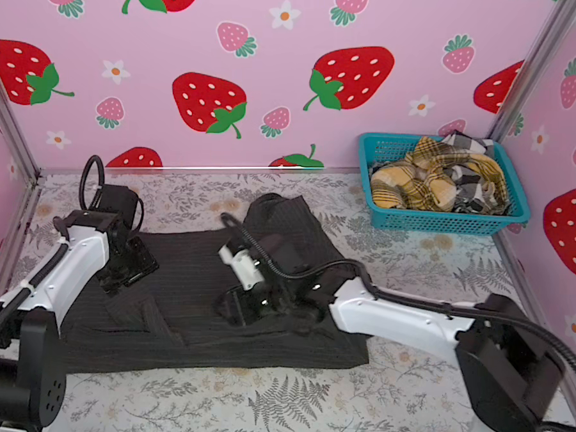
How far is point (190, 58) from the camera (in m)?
1.032
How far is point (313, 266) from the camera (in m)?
0.700
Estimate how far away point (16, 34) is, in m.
0.973
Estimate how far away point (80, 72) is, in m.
1.052
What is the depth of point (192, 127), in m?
1.171
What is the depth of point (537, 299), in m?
1.047
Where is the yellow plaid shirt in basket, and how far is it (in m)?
(422, 183), 1.071 m
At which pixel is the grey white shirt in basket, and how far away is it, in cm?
(474, 191), 100.4 cm
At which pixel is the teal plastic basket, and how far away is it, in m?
(376, 148), 1.197 m
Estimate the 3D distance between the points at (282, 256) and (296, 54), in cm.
53.6
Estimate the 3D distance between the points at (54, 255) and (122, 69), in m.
0.615
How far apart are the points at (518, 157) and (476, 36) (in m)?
0.319
